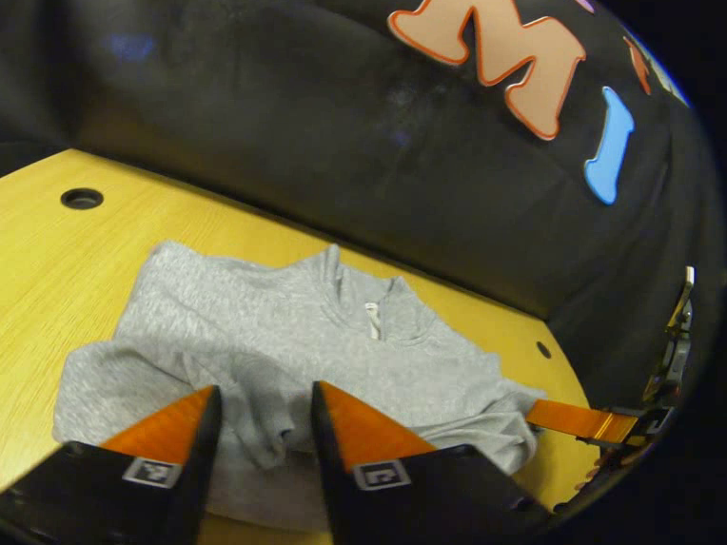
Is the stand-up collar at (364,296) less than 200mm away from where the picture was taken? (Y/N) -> N
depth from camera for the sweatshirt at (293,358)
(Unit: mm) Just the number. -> 220
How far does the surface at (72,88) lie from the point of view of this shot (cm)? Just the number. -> 18.6
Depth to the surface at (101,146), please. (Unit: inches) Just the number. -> 10.4
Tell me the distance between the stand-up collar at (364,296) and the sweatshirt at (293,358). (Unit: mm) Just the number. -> 130
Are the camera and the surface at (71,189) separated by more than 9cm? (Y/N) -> Y
